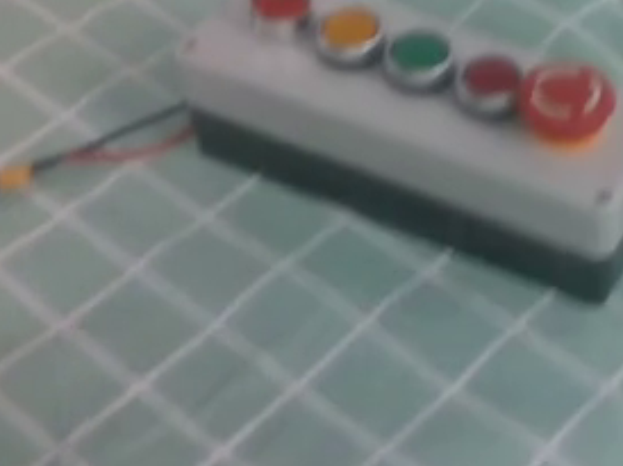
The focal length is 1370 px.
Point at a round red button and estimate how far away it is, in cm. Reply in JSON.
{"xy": [567, 98], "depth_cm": 54.0}
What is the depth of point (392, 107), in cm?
55.9
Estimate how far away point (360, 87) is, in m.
0.566
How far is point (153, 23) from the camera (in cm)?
68.7
